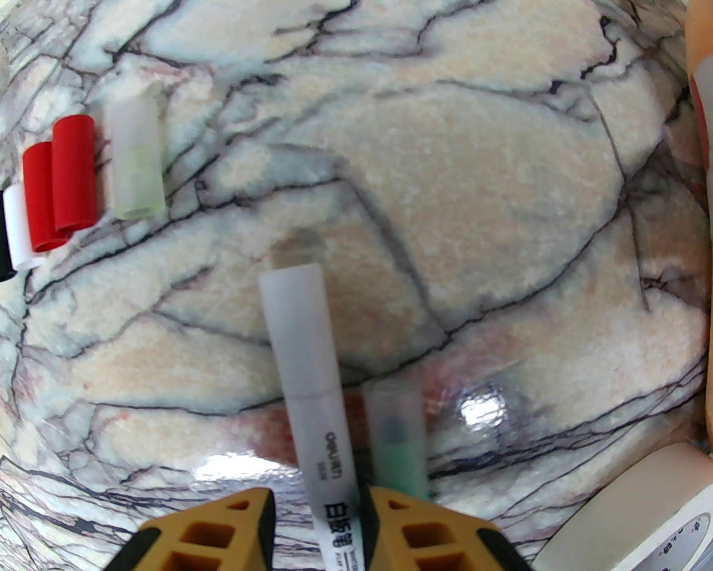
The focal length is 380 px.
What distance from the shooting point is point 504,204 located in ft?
0.292

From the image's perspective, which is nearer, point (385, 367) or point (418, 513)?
point (418, 513)

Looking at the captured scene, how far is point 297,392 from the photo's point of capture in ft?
0.285

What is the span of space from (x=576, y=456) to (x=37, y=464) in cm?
23.6

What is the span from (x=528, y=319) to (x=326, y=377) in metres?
0.057

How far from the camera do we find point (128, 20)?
3.86 inches

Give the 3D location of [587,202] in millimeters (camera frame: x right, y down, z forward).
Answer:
(77, -25, 85)

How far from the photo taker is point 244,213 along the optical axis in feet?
0.326

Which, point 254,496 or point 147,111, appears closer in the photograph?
point 254,496

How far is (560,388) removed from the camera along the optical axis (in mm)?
91

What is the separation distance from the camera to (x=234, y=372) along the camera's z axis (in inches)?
4.12

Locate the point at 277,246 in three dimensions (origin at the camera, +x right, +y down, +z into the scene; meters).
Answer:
(-0.012, -0.011, 0.099)

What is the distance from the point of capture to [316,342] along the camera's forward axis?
0.282ft

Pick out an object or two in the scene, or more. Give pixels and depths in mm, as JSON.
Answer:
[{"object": "green marker", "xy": [397, 446], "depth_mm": 95}, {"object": "white marker", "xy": [326, 424], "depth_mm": 87}]

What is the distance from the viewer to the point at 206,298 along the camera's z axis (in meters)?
0.103

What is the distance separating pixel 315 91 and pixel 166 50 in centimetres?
5.7
